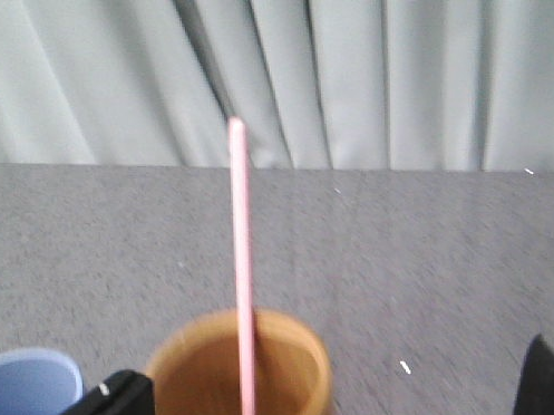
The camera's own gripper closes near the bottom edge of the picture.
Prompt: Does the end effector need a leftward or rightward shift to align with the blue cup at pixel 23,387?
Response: Left

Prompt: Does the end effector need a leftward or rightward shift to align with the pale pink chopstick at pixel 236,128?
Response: Left

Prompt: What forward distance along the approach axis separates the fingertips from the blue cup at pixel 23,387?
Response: Roughly 0.154 m

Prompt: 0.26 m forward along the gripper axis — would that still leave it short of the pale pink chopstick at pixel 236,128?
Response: No

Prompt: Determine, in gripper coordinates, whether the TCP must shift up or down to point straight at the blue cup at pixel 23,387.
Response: Down

